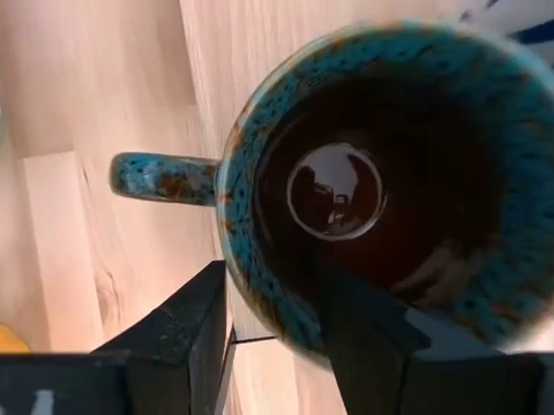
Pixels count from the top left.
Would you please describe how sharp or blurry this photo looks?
The photo looks rather soft and blurry overall, especially towards the right side.
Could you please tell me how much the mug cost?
I'm afraid the photo can't tell me what the mug cost.
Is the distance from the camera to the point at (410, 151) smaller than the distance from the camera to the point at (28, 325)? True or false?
true
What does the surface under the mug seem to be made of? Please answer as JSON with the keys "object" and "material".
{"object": "surface under the mug", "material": "wood or wood-look material"}
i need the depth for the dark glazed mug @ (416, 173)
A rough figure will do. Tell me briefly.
Around 17 cm.
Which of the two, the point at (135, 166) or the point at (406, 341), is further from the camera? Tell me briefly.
I'd go with the point at (135, 166).
